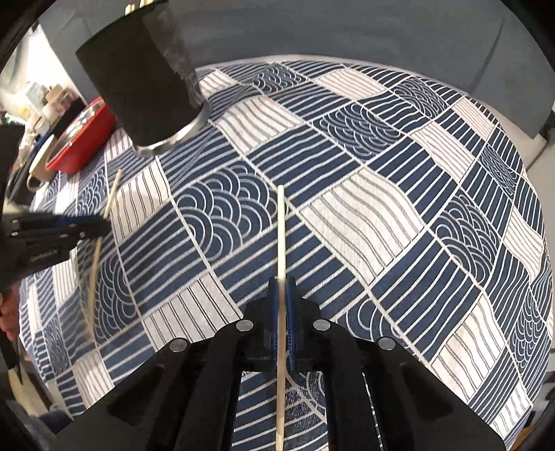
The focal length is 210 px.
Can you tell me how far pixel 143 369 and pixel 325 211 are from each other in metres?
0.143

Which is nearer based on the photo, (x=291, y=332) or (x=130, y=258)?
(x=291, y=332)

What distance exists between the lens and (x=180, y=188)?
17.6 centimetres

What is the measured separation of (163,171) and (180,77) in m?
0.100

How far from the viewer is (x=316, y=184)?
16.2 centimetres

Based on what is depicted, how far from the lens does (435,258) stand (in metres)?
0.125

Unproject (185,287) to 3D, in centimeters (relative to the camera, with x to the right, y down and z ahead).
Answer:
(-6.5, 4.1, 13.9)

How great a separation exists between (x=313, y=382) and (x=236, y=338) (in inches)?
2.85

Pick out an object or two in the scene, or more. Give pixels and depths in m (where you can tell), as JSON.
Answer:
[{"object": "beige cup", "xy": [38, 170]}, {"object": "blue-and-white patterned tablecloth", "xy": [364, 194], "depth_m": 0.153}, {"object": "holder", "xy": [139, 80], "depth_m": 0.127}]

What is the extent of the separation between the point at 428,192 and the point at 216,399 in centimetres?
19.7

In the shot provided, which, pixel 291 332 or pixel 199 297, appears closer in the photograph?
pixel 291 332

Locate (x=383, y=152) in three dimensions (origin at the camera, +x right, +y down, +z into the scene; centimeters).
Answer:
(9.8, -7.2, 16.9)

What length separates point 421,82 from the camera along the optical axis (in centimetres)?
21.1

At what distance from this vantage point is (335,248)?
0.139 metres

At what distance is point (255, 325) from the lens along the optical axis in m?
0.079

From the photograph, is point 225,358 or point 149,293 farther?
point 149,293

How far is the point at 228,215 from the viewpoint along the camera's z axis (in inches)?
6.27

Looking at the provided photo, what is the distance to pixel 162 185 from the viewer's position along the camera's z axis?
18.3cm
